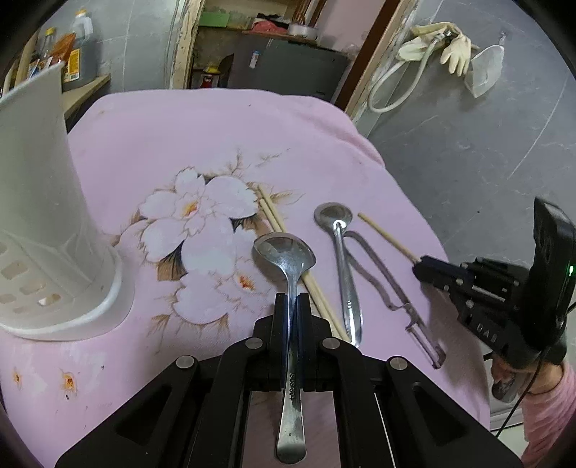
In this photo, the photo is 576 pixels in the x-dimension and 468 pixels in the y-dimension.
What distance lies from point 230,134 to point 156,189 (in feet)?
0.395

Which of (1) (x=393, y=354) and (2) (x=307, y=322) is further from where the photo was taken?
(1) (x=393, y=354)

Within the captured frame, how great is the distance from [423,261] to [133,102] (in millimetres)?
438

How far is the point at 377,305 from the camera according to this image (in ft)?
0.531

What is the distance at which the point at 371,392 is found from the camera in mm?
52

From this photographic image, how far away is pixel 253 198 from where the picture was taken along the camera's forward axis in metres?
0.187

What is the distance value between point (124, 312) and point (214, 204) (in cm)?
10.7

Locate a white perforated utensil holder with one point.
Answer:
(47,216)

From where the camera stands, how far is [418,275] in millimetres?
183

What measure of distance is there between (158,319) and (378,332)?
15.1 cm

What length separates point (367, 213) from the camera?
224 millimetres

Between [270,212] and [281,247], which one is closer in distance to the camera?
[281,247]

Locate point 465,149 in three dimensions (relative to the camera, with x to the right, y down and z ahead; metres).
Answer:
(0.596, -0.317, 0.518)

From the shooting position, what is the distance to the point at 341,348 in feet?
0.248

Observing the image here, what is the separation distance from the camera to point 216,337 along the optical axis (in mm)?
112

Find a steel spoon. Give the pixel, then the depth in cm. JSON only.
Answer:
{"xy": [286, 254], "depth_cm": 14.7}

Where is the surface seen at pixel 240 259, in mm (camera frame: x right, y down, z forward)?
(-33, 11, 148)

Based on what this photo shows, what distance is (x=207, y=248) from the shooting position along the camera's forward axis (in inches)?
5.65

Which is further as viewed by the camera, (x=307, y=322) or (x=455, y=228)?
(x=455, y=228)
